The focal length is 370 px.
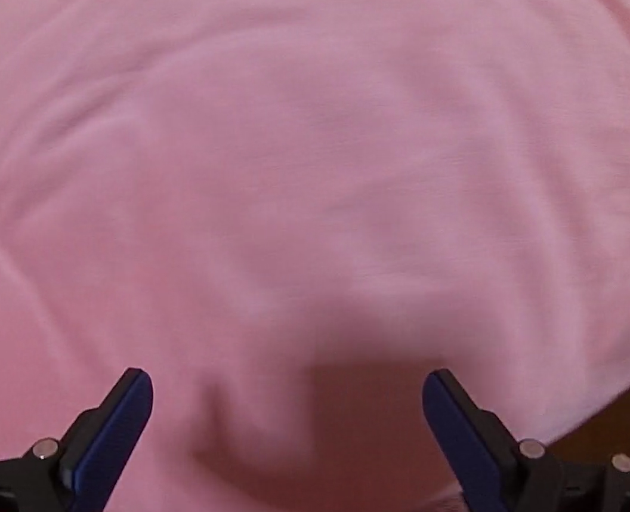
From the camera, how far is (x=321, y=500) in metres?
0.18

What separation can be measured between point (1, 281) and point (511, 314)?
0.34m

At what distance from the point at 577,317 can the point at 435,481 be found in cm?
12.6

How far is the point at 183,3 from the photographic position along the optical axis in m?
0.18

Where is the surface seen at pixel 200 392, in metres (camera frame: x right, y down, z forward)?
(-0.063, 0.077, 0.186)

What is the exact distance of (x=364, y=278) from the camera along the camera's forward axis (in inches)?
7.07

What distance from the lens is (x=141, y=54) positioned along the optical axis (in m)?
0.19

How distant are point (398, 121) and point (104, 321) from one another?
20.2 centimetres

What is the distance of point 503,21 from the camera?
168mm

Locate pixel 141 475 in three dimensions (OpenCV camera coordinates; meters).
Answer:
(-0.113, 0.147, 0.191)

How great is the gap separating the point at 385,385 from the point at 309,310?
0.06 meters

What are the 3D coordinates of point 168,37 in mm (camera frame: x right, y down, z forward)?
(-88, -138, 184)

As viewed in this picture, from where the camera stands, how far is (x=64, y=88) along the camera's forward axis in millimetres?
189

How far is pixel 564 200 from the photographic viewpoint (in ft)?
0.55

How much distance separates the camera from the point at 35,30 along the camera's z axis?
0.19 m

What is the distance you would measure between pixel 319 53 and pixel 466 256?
0.435 feet

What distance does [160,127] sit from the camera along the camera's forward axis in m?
0.18

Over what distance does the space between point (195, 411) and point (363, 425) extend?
3.72 inches
